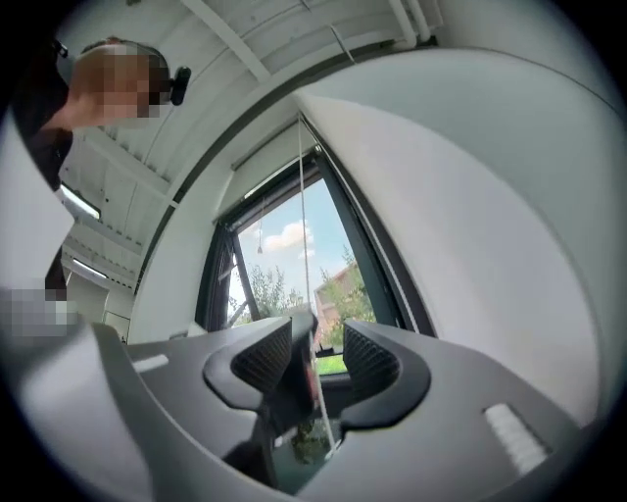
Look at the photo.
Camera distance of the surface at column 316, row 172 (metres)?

0.643

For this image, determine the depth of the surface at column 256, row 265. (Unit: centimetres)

76.6

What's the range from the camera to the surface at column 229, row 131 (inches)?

39.6

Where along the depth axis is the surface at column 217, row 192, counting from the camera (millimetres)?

876

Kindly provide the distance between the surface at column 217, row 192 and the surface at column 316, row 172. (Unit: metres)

0.739

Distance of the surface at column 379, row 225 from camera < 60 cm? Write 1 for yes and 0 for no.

1

